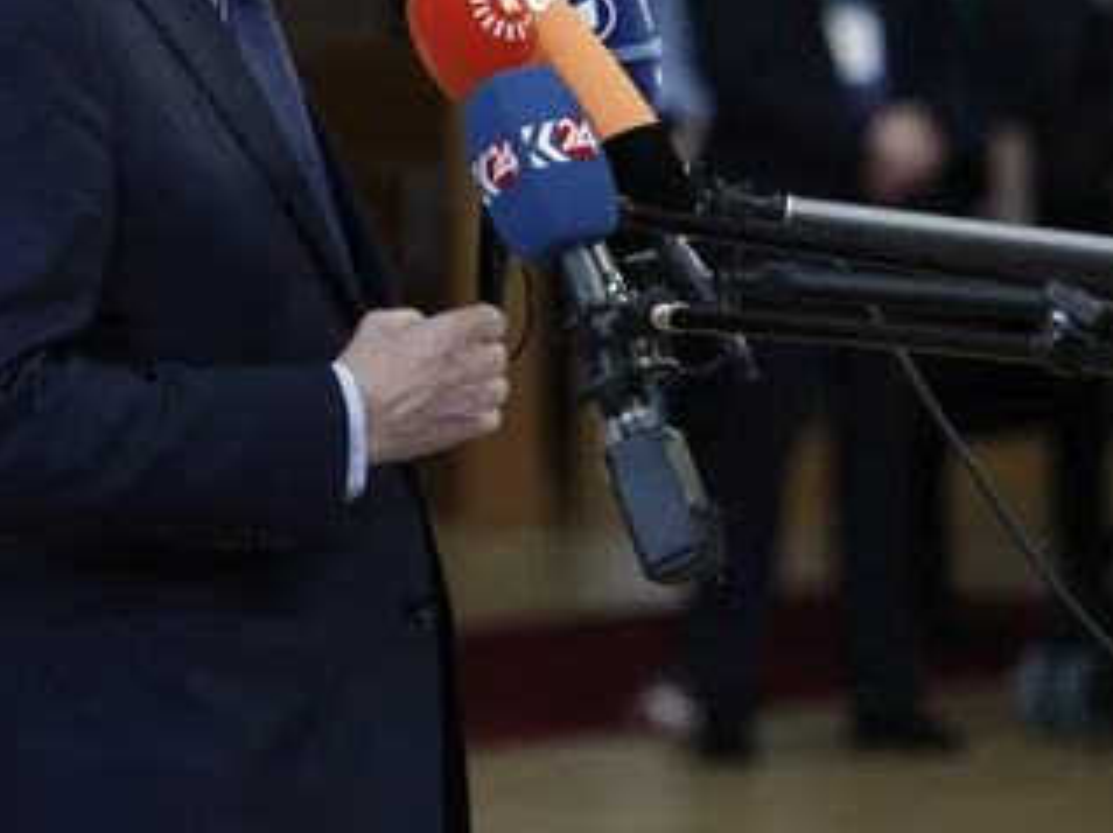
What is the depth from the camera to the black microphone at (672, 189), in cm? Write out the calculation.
Edge pixels: (647, 123), (738, 379)
Actual size across the line of sight ≈ 16.7 cm
Apparent size = sqrt((738 - 647)^2 + (379 - 123)^2) = 272 px
Focal length ≈ 5960 px
Depth = focal length * actual size / apparent size = 5960 * 16.7 / 272 = 365.9 cm
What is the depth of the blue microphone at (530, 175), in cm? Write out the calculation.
Edge pixels: (499, 72), (576, 248)
Actual size across the line of sight ≈ 11.4 cm
Apparent size = sqrt((576 - 499)^2 + (248 - 72)^2) = 192 px
Depth = focal length * actual size / apparent size = 5960 * 11.4 / 192 = 353.9 cm
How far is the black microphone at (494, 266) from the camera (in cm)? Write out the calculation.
Edge pixels: (486, 213), (481, 302)
Actual size across the line of sight ≈ 5.9 cm
Apparent size = sqrt((486 - 481)^2 + (302 - 213)^2) = 89 px
Depth = focal length * actual size / apparent size = 5960 * 5.9 / 89 = 395.1 cm
